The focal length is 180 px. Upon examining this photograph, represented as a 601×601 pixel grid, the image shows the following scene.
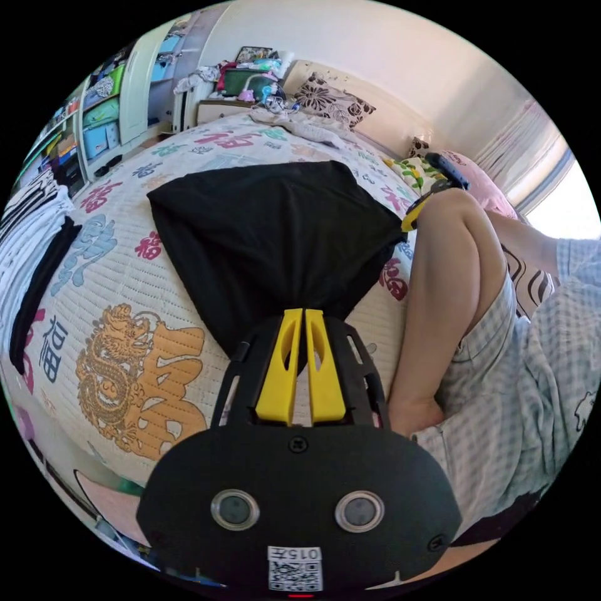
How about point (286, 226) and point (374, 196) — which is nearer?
point (286, 226)

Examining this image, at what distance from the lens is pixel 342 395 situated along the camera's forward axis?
6.7cm

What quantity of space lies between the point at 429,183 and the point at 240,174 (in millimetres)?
1190

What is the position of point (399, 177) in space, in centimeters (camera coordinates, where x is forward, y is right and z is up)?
(82.0, 60.3, 80.0)

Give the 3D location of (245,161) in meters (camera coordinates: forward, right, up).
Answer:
(0.339, -0.145, 0.362)

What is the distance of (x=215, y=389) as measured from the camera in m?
0.160

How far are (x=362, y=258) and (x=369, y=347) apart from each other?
153mm

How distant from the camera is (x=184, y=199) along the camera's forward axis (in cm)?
22.0

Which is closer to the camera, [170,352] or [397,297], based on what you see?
[170,352]

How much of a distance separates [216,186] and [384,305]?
0.377 m

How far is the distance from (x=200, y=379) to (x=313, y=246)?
0.240 m

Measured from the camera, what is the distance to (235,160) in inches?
12.95

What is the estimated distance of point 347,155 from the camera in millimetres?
637

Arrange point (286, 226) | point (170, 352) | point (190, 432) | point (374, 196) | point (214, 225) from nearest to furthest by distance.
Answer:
1. point (190, 432)
2. point (170, 352)
3. point (214, 225)
4. point (286, 226)
5. point (374, 196)

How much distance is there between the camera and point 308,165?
0.371 meters

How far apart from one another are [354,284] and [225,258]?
0.647 ft

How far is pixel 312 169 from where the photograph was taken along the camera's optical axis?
1.200ft

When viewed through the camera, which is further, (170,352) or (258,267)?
(258,267)

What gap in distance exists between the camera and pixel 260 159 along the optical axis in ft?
1.194

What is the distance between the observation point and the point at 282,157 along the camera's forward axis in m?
0.406

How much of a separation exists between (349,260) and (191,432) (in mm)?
319

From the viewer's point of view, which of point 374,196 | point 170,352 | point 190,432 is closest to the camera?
point 190,432

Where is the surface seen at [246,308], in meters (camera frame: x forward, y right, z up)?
(0.209, -0.070, -0.004)
